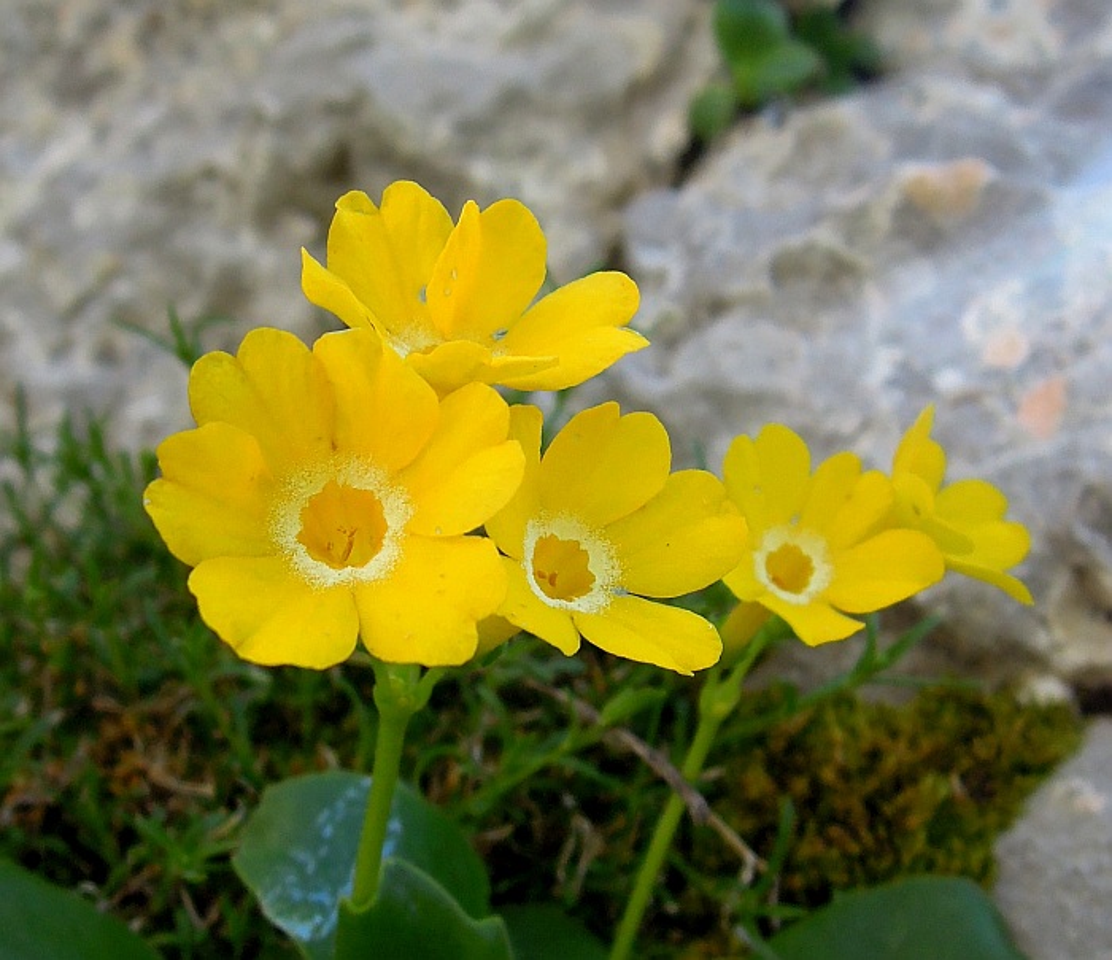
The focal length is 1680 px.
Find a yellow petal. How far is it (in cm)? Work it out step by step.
Position in the image: (274, 612)
Endpoints: (189, 579), (355, 644)
Apparent size = √((355 − 189)² + (644 − 579)²) = 178 px
Real size ≈ 1.0 cm
Depth = focal length × real size / apparent size = 1680 × 1.0 / 178 = 9.4 cm
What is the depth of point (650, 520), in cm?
11.1
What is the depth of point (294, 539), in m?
0.105
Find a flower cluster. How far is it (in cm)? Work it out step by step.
Position in the image: (477, 488)
Endpoints: (172, 437), (1023, 552)
Apparent size = √((1023 − 172)² + (552 − 437)²) = 859 px
Real size ≈ 5.5 cm
Depth = focal length × real size / apparent size = 1680 × 5.5 / 859 = 10.8 cm
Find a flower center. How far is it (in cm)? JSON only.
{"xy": [340, 523], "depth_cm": 10.7}
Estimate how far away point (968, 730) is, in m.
0.162
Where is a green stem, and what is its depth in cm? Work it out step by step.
Position in the image: (383, 773)
Endpoints: (361, 906), (402, 668)
Apparent size = √((402 − 361)² + (906 − 668)²) = 242 px
Real size ≈ 1.6 cm
Depth = focal length × real size / apparent size = 1680 × 1.6 / 242 = 11.1 cm
